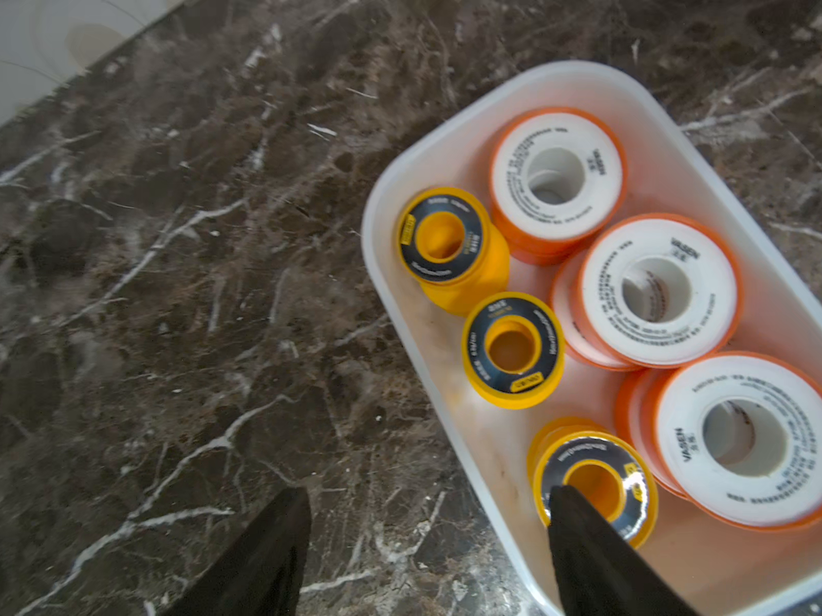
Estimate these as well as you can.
whats the distance gripper tips -> the yellow black-ringed spools seen at (511, 347)
Measure in inches. Answer in JSON. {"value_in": 4.6}
Give the fingertip-relative position of the orange white-faced spools seen at (657, 290), gripper frame. Measure in inches. Answer in JSON. Positive means right and down and forward. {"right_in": 4.8, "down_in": -0.5, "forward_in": 4.1}
